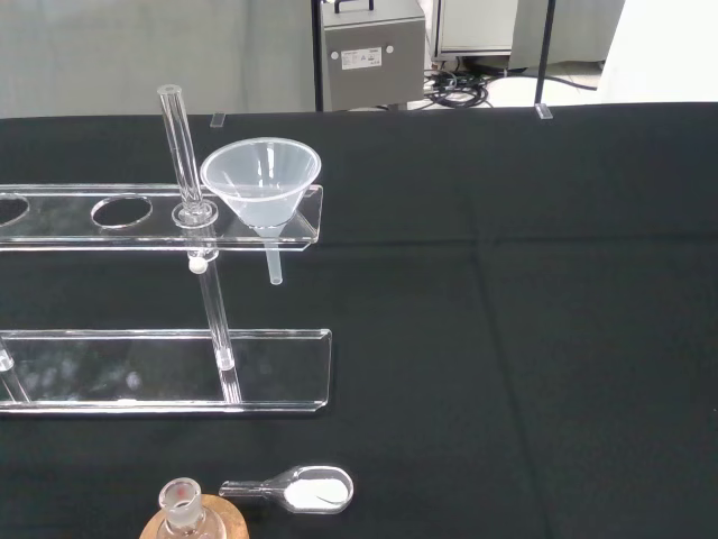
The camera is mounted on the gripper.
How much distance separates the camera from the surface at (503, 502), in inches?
Around 21.7 in.
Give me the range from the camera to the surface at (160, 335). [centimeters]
Looks like 69.2 cm.
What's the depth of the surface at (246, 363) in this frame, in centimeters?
The camera is 66.1 cm from the surface at (246, 363).
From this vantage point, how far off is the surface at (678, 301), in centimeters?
It's about 73.2 cm away.
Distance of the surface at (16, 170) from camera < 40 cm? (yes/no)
No.
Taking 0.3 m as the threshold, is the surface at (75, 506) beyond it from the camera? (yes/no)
Yes.
